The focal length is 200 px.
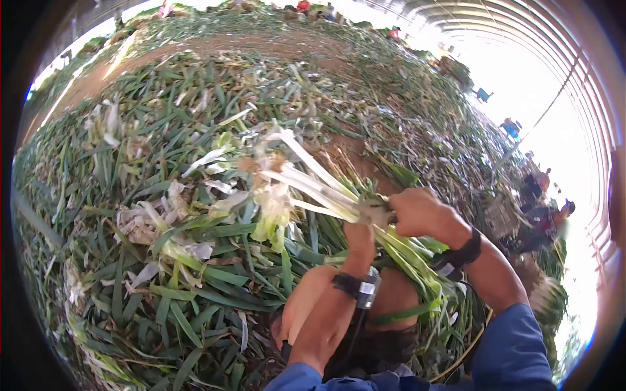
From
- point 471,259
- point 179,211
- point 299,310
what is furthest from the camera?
point 179,211

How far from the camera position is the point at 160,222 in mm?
522

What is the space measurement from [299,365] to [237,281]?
1.499ft

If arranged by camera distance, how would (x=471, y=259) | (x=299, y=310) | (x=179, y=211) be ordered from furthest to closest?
(x=179, y=211)
(x=299, y=310)
(x=471, y=259)

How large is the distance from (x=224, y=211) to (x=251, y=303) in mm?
394

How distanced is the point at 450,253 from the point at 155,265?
31.93 inches

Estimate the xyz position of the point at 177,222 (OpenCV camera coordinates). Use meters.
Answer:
(-0.478, 0.085, 0.556)

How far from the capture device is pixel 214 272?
22.71 inches

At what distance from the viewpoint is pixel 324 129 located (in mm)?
1435

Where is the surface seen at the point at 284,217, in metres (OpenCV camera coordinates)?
(-0.113, 0.065, 0.673)

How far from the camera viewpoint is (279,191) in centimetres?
54.6

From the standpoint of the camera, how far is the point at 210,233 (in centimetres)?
61.2

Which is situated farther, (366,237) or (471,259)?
(366,237)

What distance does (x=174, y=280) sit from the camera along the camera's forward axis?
0.49m

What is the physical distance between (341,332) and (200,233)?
1.760 feet

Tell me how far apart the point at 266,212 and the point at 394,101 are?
2.34 meters

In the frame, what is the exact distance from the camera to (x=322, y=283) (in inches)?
15.92

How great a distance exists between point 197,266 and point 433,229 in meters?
0.66

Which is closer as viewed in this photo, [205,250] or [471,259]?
[471,259]

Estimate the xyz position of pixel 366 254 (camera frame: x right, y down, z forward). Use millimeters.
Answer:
(102, 120, 407)

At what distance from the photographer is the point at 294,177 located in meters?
0.50

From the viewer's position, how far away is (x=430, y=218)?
290mm

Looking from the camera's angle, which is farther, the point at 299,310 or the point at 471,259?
the point at 299,310
